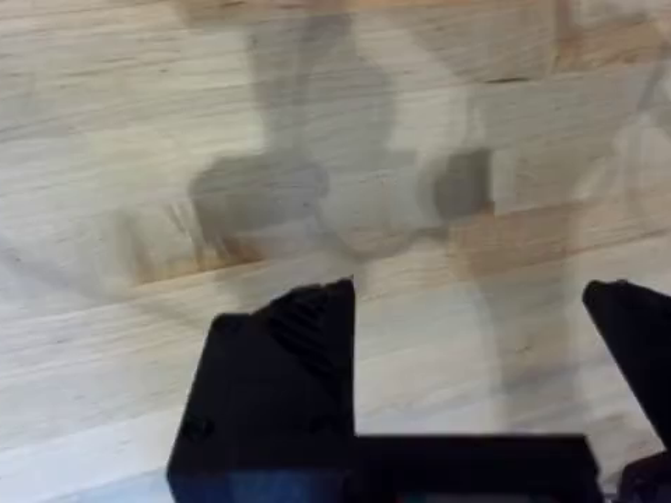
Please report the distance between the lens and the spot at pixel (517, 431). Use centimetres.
44.0
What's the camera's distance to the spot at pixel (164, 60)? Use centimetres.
27.5
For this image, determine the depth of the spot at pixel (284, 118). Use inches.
11.8
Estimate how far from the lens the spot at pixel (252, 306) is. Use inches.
13.2
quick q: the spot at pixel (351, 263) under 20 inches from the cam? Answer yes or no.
yes
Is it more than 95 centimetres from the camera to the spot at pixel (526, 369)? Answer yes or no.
no
